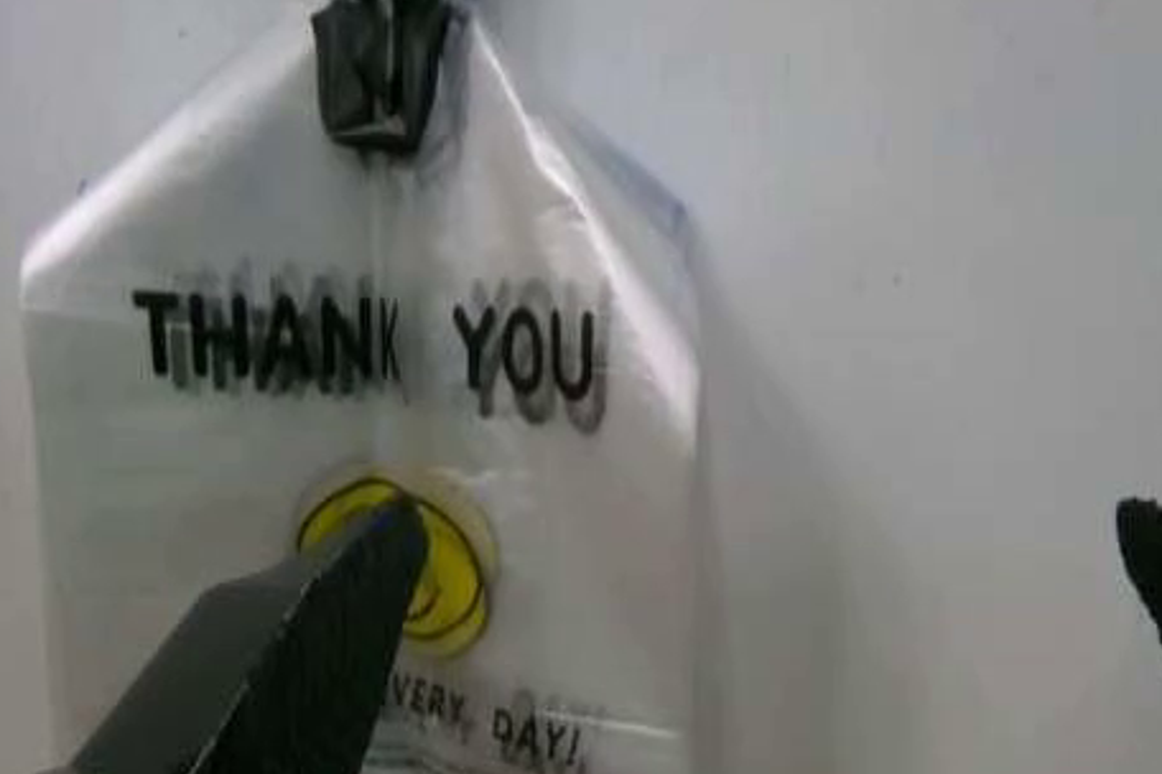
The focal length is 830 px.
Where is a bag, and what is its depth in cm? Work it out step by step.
Position in the image: (289, 329)
Edge pixels: (44, 525), (689, 525)
Span in the image = 689 - 44 = 645 px
True span ≈ 30.1 cm
Depth = focal length * true span / span in the image = 830 * 30.1 / 645 = 38.7 cm
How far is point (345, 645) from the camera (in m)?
0.098
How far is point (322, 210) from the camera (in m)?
0.399
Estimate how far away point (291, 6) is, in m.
0.404
